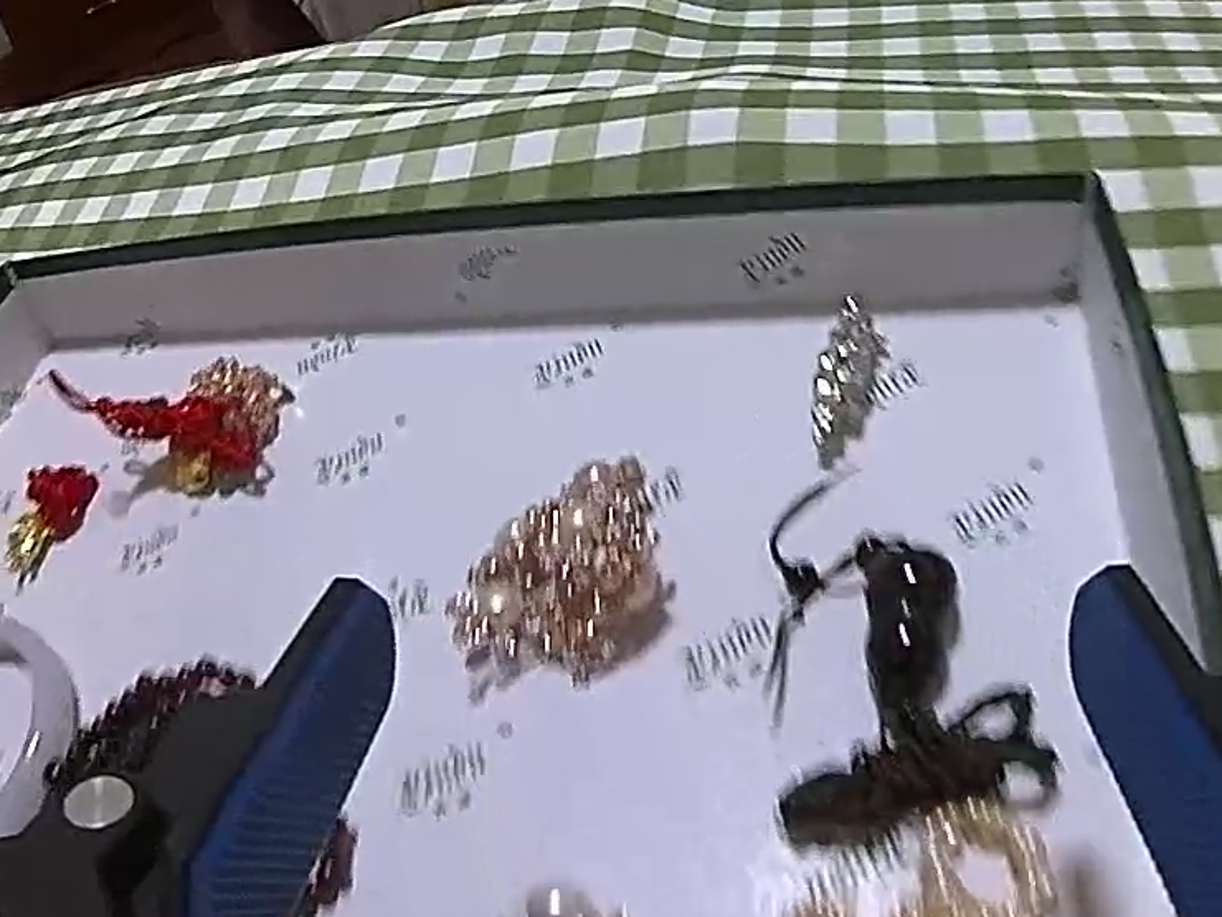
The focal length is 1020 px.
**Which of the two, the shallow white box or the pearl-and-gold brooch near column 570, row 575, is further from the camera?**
The shallow white box.

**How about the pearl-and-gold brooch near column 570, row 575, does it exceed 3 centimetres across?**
Yep.

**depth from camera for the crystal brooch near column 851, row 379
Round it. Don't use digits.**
Twenty-three centimetres.

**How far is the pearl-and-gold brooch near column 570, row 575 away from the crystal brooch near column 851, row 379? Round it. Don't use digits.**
Eight centimetres.

